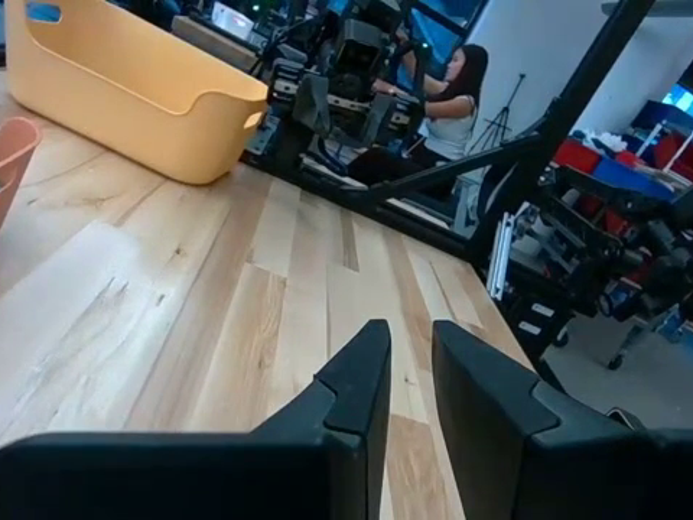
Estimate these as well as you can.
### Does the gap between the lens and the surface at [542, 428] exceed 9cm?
No

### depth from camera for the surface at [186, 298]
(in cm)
About 33.5cm from the camera.

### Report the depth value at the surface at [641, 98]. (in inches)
It's roughly 130.7in from the lens.

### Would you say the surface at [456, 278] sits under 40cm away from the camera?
No

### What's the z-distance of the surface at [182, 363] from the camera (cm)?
The depth is 28.3cm.

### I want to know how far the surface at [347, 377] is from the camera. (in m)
0.075m.

